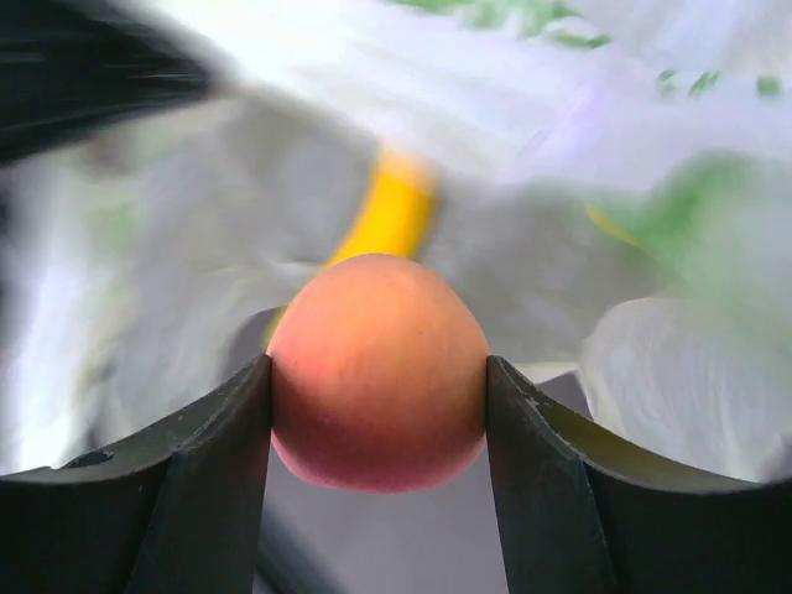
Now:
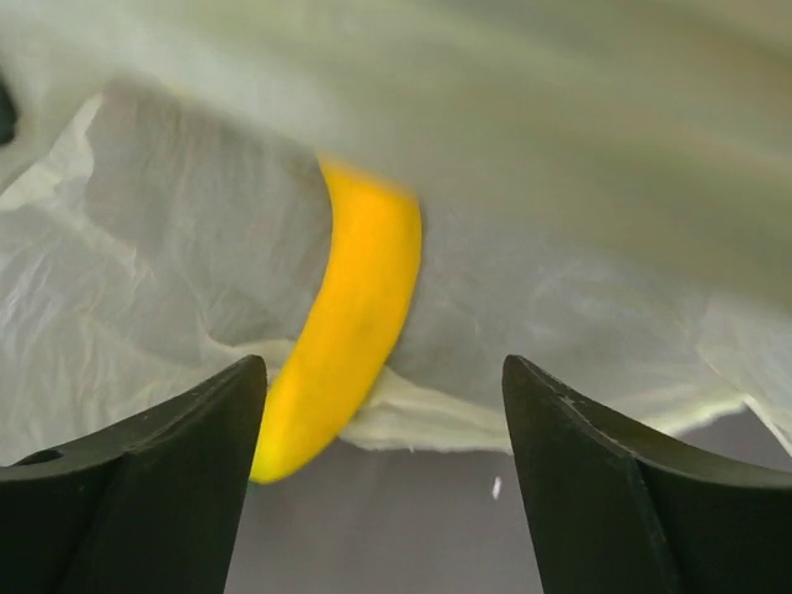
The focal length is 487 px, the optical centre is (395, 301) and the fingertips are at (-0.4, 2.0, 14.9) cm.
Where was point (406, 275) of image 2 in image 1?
[410, 246]
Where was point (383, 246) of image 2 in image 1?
[397, 223]
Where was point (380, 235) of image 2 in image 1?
[398, 215]
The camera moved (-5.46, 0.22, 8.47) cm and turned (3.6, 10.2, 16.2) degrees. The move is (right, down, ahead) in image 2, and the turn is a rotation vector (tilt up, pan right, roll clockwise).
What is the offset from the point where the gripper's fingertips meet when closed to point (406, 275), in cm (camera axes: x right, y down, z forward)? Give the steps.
In image 1: (410, 246)
Lens distortion: small
With the camera's turn undone = (410, 246) rotated by (-3.6, -10.2, -16.2) degrees = (312, 286)
Shift in x = 312 − 406 = -94 px
Pixels from centre = 312 − 395 = -83 px
Depth = (focal length × move right − pixels from centre × move ahead) / shift = (487 × (-5.46) − (-83) × 8.47) / (-94) = (-2659.02 − (-703.01)) / (-94) = -1956.01 / (-94) = 20.8 cm
Right of the camera = (x − centre x) × depth / focal length = (406 − 395) × 20.8 / 487 = 0.5 cm
Down from the camera = (y − centre y) × depth / focal length = (275 − 301) × 20.8 / 487 = -1.1 cm
Offset = (right, down, depth) − fingertips = (0.5, -1.1, 20.8) − (-0.4, 2.0, 14.9) = (0.9, -3.1, 5.9) cm
If I closed now, would that point be between the fingertips? no
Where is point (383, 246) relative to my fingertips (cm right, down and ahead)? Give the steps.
In image 1: (397, 223)
Lens distortion: small
With the camera's turn undone = (397, 223) rotated by (-3.6, -10.2, -16.2) degrees = (293, 267)
Shift in x = 293 − 383 = -90 px
Pixels from centre = 293 − 395 = -102 px
Depth = (focal length × move right − pixels from centre × move ahead) / shift = (487 × (-5.46) − (-102) × 8.47) / (-90) = (-2659.02 − (-863.94)) / (-90) = -1795.08 / (-90) = 19.9 cm
Right of the camera = (x − centre x) × depth / focal length = (383 − 395) × 19.9 / 487 = -0.5 cm
Down from the camera = (y − centre y) × depth / focal length = (246 − 301) × 19.9 / 487 = -2.2 cm
Offset = (right, down, depth) − fingertips = (-0.5, -2.2, 19.9) − (-0.4, 2.0, 14.9) = (-0.1, -4.2, 5.0) cm
If I closed now, would that point be between the fingertips? no
